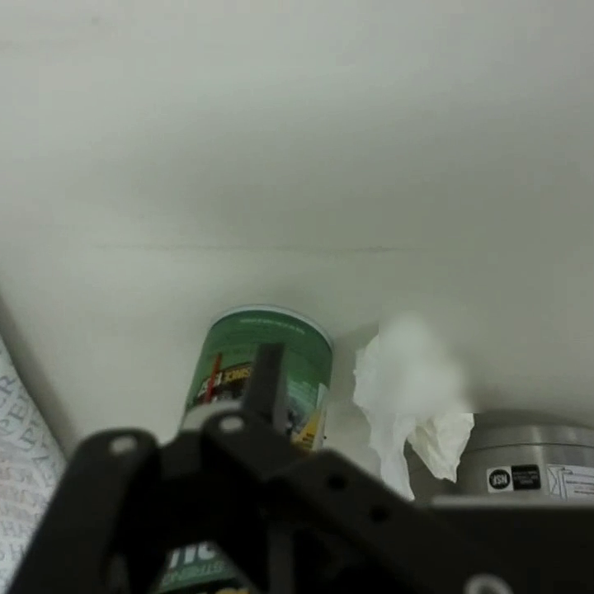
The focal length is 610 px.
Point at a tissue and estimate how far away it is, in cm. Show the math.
Pixel: (412, 403)
Edges: (386, 323), (441, 478)
Span in the image = sqrt((441 - 386)**2 + (478 - 323)**2) = 164 px
True span ~ 7.7 cm
Depth = focal length * true span / span in the image = 610 * 7.7 / 164 = 28.6 cm
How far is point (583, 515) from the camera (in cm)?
9.4
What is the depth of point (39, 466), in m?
0.34
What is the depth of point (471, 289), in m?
0.26
